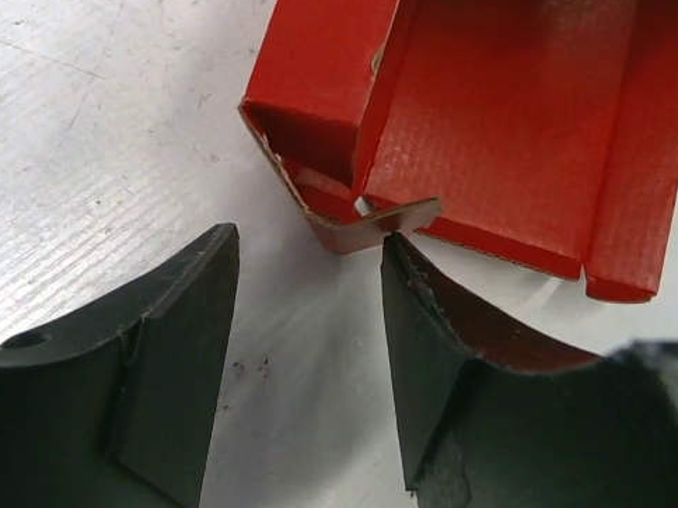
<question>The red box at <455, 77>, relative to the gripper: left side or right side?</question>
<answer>Confirmed: right.</answer>
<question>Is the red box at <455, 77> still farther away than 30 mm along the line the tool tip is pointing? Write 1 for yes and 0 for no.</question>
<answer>1</answer>
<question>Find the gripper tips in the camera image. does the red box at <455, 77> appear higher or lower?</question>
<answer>The red box at <455, 77> is higher in the camera image.</answer>
